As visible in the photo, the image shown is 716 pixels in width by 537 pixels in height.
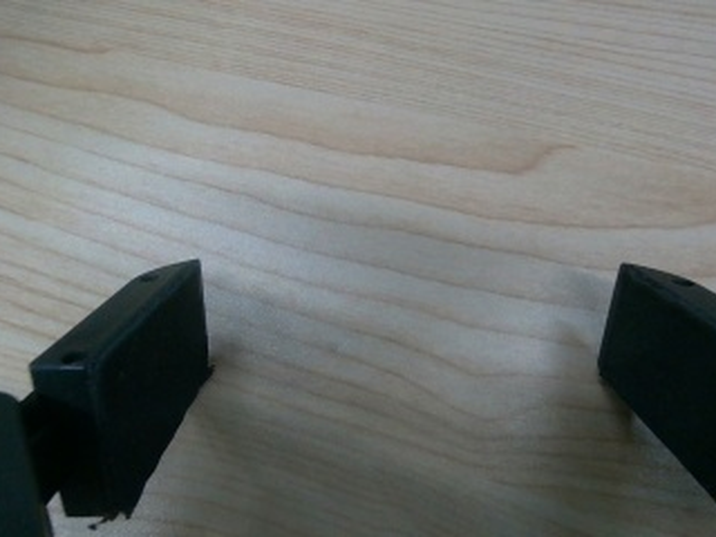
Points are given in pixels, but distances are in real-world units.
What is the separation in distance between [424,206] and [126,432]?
3.18 inches

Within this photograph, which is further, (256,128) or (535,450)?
(256,128)

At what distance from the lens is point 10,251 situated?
0.371ft

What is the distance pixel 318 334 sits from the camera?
0.104m

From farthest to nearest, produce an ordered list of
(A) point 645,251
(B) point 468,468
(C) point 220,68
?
(C) point 220,68
(A) point 645,251
(B) point 468,468

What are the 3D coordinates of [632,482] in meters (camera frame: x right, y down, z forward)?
(0.051, 0.040, 0.091)

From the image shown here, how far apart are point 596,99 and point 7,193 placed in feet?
0.516

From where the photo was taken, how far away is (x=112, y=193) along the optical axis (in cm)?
12.1

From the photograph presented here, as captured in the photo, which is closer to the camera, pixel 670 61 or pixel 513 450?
pixel 513 450

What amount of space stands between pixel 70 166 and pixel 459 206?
10.0 cm

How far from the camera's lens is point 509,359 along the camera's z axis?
0.101 m

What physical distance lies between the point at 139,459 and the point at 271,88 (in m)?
0.105

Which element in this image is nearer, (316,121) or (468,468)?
(468,468)

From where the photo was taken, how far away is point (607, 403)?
0.097m

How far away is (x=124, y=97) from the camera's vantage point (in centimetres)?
13.6

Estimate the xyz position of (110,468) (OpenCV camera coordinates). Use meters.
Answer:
(-0.031, 0.025, 0.061)

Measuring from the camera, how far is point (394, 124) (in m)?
0.131

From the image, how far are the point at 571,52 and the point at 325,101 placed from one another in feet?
0.246

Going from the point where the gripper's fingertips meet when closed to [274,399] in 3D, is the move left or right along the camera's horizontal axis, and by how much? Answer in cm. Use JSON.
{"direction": "left", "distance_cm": 2.5}

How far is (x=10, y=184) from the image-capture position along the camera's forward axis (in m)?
0.122

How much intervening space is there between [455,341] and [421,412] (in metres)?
0.017

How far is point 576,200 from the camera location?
0.392 ft

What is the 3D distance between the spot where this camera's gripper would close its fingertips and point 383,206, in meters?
0.022

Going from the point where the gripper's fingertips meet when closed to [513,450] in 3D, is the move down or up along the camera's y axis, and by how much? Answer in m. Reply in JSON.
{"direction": "down", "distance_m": 0.029}

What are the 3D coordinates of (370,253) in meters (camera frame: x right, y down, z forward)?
(0.003, -0.003, 0.113)

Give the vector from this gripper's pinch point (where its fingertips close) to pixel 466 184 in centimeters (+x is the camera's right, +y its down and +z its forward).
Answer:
(1.9, -2.7, 0.9)

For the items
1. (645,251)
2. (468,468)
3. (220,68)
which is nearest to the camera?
(468,468)
